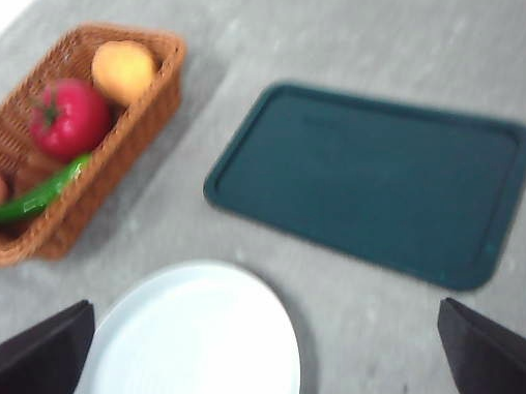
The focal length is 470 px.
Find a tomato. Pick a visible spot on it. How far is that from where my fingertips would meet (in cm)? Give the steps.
Where the fingertips would meet: pixel (269, 314), depth: about 12.3 cm
Tomato: pixel (69, 123), depth: about 47.5 cm
Forward = object depth - fingertip depth = 47.5 - 12.3 = 35.2 cm
Right of the fingertips: about -20.0 cm
Down from the fingertips: about -11.0 cm
Total distance = sqrt(forward^2 + right^2 + down^2) = sqrt(35.2^2 + (-20.0)^2 + (-11.0)^2) = 42.0 cm
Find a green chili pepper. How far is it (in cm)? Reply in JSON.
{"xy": [35, 201], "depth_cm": 47.0}
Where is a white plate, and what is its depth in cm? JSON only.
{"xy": [192, 369], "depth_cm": 36.4}
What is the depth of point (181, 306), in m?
0.40
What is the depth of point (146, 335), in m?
0.39
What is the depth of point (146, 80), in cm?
50.1
